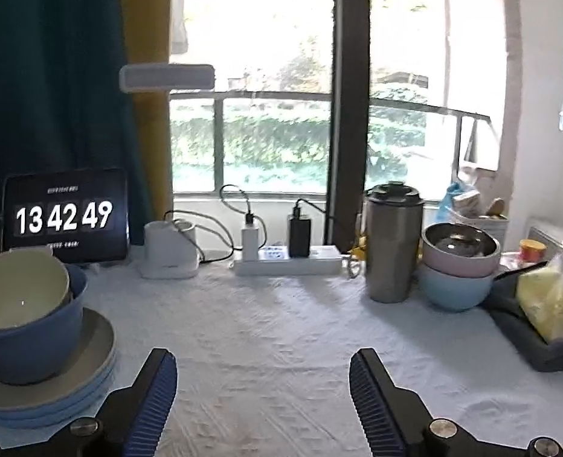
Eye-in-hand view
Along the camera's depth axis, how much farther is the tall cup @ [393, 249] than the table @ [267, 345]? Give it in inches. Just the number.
3.2
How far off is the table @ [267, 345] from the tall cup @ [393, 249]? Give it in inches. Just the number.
8.7
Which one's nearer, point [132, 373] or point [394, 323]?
point [132, 373]
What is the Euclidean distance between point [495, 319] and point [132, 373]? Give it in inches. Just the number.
19.0
